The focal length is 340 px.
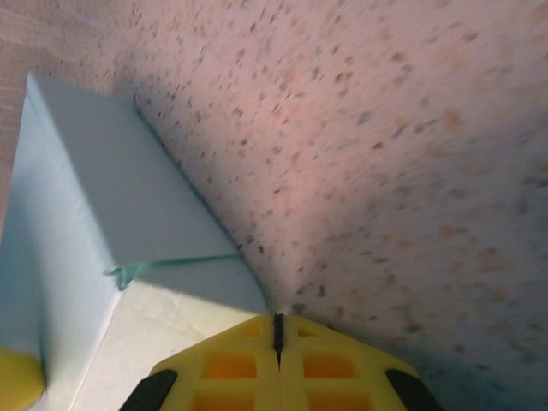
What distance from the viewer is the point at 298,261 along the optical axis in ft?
0.313

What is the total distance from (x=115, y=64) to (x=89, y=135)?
9.3 centimetres

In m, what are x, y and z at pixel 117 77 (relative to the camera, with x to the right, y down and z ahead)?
(-0.081, -0.068, 0.172)

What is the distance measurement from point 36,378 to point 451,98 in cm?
14.9

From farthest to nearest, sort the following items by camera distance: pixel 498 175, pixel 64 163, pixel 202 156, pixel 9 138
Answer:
pixel 9 138
pixel 202 156
pixel 64 163
pixel 498 175

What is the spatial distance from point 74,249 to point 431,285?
0.282ft

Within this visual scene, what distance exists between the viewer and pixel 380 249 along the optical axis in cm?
7.9

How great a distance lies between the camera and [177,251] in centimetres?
8.3

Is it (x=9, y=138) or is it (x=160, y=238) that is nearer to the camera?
(x=160, y=238)

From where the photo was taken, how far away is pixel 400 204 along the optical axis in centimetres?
7.6

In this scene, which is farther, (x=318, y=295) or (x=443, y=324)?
(x=318, y=295)

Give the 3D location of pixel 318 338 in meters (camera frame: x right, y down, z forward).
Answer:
(0.010, 0.029, 0.076)

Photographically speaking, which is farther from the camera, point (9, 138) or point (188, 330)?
point (9, 138)

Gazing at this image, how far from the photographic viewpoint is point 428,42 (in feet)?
0.237

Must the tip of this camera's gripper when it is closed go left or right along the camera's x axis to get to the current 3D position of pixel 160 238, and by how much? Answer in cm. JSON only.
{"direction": "left", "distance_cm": 3.0}

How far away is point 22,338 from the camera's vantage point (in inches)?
4.86

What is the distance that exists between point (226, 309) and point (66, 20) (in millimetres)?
243

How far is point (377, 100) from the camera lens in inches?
3.14

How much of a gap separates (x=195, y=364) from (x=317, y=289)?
39 mm

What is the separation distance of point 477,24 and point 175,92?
108 mm

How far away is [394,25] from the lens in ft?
0.253

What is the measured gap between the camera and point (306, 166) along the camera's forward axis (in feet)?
0.307

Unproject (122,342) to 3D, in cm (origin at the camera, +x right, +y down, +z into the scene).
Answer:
(-3.6, 3.2, 7.8)

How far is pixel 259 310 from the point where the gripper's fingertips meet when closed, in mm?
10

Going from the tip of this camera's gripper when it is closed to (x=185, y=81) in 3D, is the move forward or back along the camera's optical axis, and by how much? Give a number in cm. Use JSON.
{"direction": "forward", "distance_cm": 3.9}

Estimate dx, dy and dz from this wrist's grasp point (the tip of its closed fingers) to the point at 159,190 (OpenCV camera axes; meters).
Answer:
(-0.036, -0.040, 0.007)

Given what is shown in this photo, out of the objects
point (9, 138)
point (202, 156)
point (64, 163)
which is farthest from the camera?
point (9, 138)
